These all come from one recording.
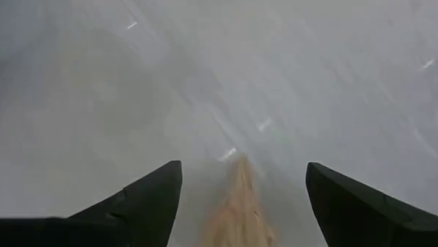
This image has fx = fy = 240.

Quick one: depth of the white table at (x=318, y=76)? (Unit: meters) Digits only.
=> 0.159
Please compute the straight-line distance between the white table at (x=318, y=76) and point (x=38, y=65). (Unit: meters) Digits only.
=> 0.184
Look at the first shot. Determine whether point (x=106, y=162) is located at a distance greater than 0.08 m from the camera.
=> yes
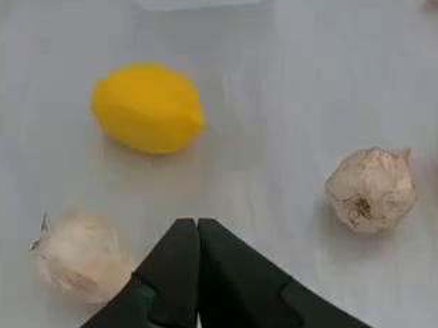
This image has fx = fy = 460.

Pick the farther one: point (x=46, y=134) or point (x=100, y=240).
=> point (x=46, y=134)
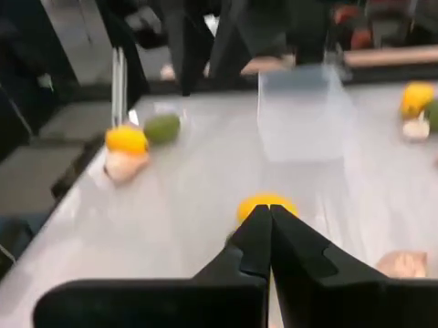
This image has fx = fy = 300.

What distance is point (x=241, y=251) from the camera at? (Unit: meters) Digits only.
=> 0.070
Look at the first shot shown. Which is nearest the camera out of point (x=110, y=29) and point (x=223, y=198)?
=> point (x=223, y=198)
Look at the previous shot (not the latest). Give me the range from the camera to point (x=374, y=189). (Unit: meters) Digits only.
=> 0.229
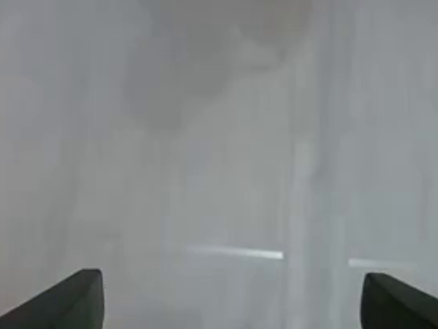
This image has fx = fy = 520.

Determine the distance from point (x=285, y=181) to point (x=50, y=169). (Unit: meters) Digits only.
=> 0.088
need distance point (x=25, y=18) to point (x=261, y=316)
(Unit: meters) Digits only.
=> 0.150
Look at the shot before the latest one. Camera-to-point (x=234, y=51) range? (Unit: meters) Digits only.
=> 0.174
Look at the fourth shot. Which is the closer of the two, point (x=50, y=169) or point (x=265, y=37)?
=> point (x=50, y=169)
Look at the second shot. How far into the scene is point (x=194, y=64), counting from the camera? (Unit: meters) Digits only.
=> 0.326
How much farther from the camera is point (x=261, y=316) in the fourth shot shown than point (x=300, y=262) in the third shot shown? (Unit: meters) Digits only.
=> 0.117
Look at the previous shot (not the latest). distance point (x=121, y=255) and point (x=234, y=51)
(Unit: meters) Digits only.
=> 0.251
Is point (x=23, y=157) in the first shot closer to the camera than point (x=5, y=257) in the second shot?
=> yes
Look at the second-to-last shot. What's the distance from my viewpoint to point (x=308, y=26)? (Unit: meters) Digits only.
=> 0.509
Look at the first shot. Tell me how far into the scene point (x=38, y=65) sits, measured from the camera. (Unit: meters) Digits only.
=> 0.159
